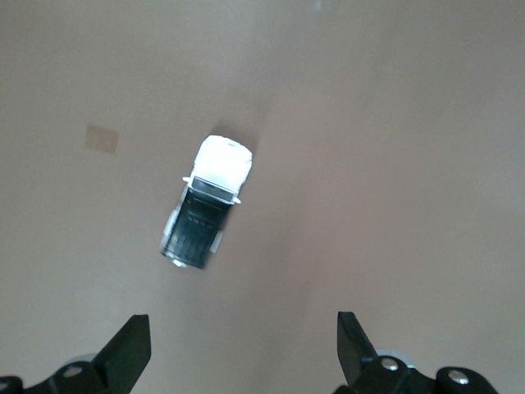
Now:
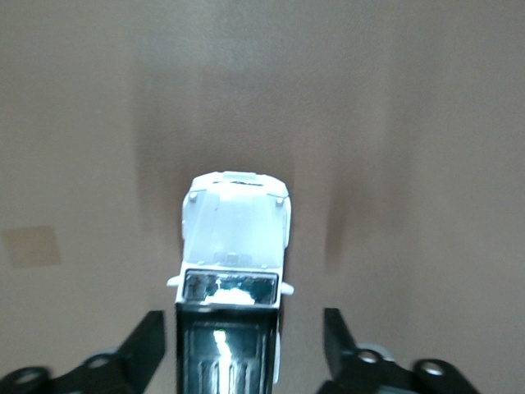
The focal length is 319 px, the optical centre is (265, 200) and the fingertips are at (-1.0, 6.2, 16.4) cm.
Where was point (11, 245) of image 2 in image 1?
[90, 134]
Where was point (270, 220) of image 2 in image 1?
[240, 167]
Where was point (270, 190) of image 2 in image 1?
[245, 152]
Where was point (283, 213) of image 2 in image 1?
[247, 167]
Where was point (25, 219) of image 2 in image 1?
[104, 123]
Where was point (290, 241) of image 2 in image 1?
[245, 181]
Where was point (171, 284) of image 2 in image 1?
[184, 180]
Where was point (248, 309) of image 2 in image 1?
[218, 201]
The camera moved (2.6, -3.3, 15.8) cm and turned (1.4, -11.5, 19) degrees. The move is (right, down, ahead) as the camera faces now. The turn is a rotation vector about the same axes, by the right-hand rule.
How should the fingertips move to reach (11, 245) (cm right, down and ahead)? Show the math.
Same point in image 1: (90, 134)
Lens distortion: small
Corrected for the turn = (90, 134) rotated by (-1.4, 11.5, -19) degrees = (156, 192)
Parallax in x = 156 - 11 = 145 px
Pixels from centre = 156 - 265 = -109 px
Depth = (focal length * move right - pixels from centre * move ahead) / parallax = (319 * 2.6 - (-109) * 15.8) / 145 = (829.4 - (-1722.2)) / 145 = 2551.6 / 145 = 17.6 cm
Right of the camera = (x - centre x) * depth / focal length = (11 - 265) * 17.6 / 319 = -14.0 cm
Down from the camera = (y - centre y) * depth / focal length = (245 - 200) * 17.6 / 319 = 2.5 cm
From the fingertips = (right, down, depth) - fingertips = (-14.0, 2.5, 17.6) - (-1.0, 6.2, 16.4) = (-13.0, -3.7, 1.2) cm
Between the fingers? no
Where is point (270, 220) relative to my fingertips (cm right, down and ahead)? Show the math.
Same point in image 1: (240, 167)
Lens distortion: small
Corrected for the turn = (240, 167) rotated by (-1.4, 11.5, -19) degrees = (295, 174)
Parallax in y = 174 - 220 = -46 px
Pixels from centre = 174 - 200 = -26 px
Depth = (focal length * move down - pixels from centre * move ahead) / parallax = (319 * (-3.3) - (-26) * 15.8) / (-46) = (-1052.7 - (-410.8)) / (-46) = -641.9 / (-46) = 14.0 cm
Right of the camera = (x - centre x) * depth / focal length = (270 - 265) * 14.0 / 319 = 0.2 cm
Down from the camera = (y - centre y) * depth / focal length = (220 - 200) * 14.0 / 319 = 0.9 cm
From the fingertips = (right, down, depth) - fingertips = (0.2, 0.9, 14.0) - (-1.0, 6.2, 16.4) = (1.2, -5.3, -2.4) cm
Between the fingers? no
